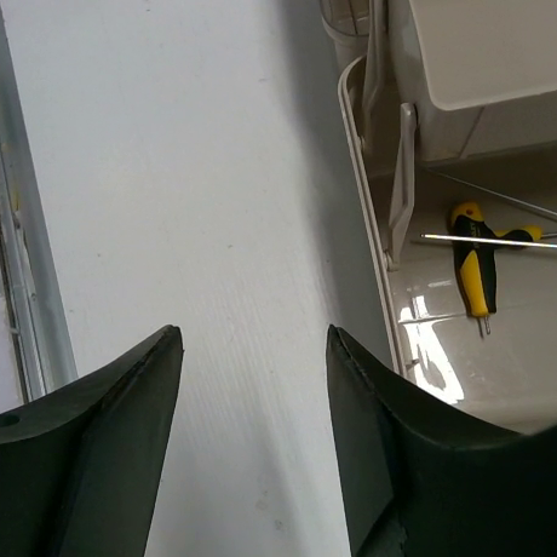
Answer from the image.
the yellow-and-black hex key along-axis offset from the fingertips: 127 mm
the yellow-and-black hex key left/right from fingers: right 138 mm
